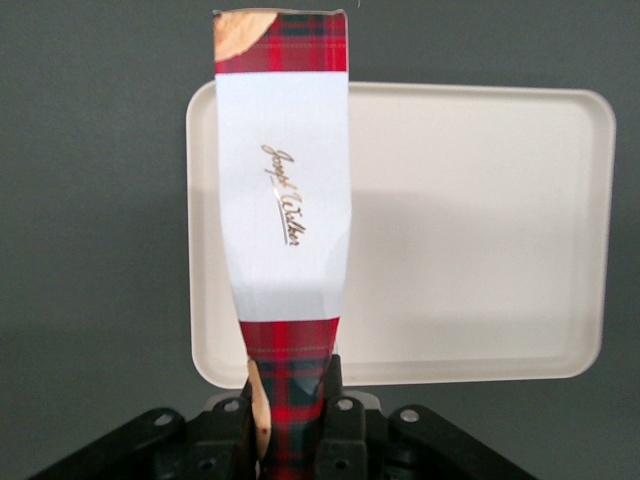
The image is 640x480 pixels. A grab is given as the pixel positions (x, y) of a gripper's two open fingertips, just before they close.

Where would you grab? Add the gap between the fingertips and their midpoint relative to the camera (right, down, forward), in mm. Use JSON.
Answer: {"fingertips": [[178, 243], [212, 241]], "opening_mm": 30, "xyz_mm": [-114, -3, 347]}

